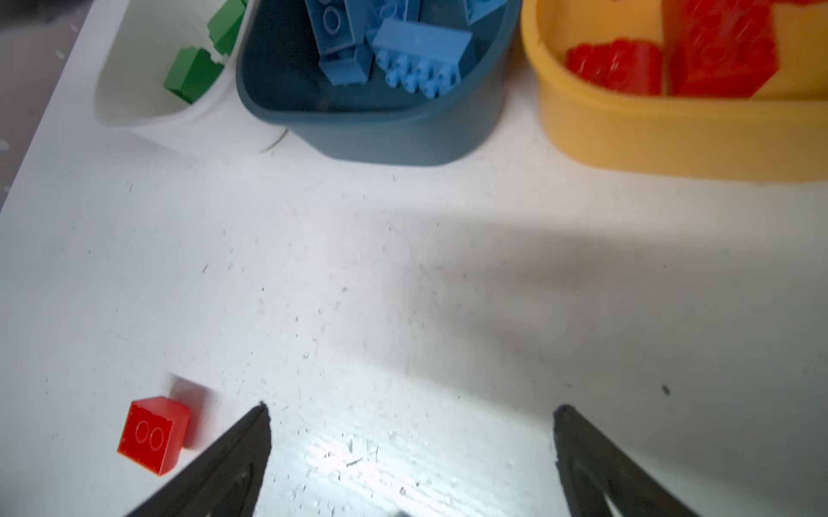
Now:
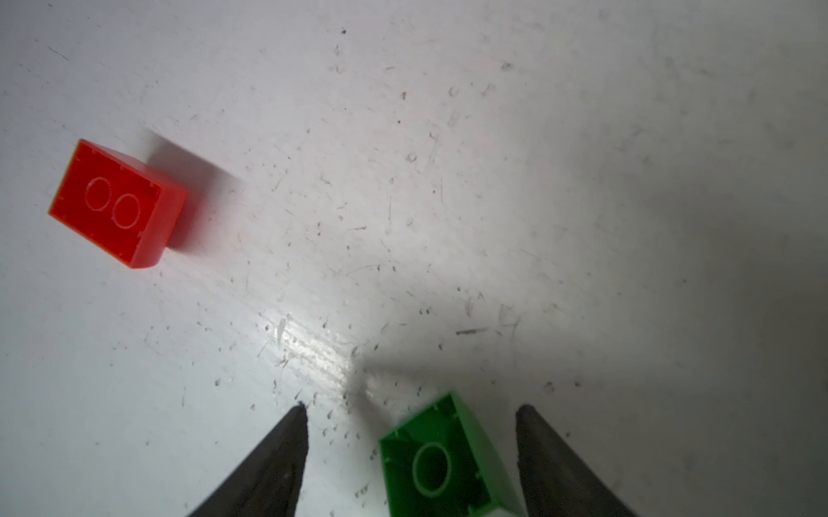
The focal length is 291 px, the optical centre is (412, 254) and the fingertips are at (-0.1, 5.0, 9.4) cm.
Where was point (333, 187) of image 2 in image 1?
[268, 385]
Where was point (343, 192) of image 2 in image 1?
[273, 387]
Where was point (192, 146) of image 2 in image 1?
[192, 377]
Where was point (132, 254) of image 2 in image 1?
[160, 466]
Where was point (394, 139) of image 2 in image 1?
[295, 347]
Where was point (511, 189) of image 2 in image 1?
[359, 362]
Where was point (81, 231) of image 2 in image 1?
[134, 458]
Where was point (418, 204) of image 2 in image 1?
[313, 384]
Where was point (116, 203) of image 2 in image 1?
[151, 435]
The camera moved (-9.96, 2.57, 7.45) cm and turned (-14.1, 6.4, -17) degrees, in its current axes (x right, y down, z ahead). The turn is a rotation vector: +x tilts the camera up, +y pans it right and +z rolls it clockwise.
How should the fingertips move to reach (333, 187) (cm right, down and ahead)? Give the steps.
Match in image 1: (268, 385)
Lens distortion: small
Corrected for the turn = (268, 385) rotated by (14.1, -6.4, 17) degrees = (213, 261)
Disparity in x = 213 - 333 = -120 px
Pixels from centre = 213 - 412 = -199 px
Depth = (focal length * move right - pixels from centre * move ahead) / disparity = (291 * (-9.96) - (-199) * 7.45) / (-120) = (-2898.36 - (-1482.55)) / (-120) = -1415.81 / (-120) = 11.8 cm
Right of the camera ~ -3.2 cm
Down from the camera ~ -2.5 cm
From the fingertips = (right, down, depth) - fingertips = (-3.2, -2.5, 11.8) - (-0.1, 5.0, 9.4) = (-3.1, -7.5, 2.4) cm
Is that point where the fingertips would close? no
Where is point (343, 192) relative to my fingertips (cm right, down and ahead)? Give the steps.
Match in image 1: (273, 387)
Lens distortion: small
Corrected for the turn = (273, 387) rotated by (14.1, -6.4, 17) degrees = (218, 265)
Disparity in x = 218 - 343 = -125 px
Pixels from centre = 218 - 412 = -194 px
Depth = (focal length * move right - pixels from centre * move ahead) / disparity = (291 * (-9.96) - (-194) * 7.45) / (-125) = (-2898.36 - (-1445.3)) / (-125) = -1453.06 / (-125) = 11.6 cm
Right of the camera ~ -2.8 cm
Down from the camera ~ -2.3 cm
From the fingertips = (right, down, depth) - fingertips = (-2.8, -2.3, 11.6) - (-0.1, 5.0, 9.4) = (-2.7, -7.3, 2.2) cm
Is that point where the fingertips would close? no
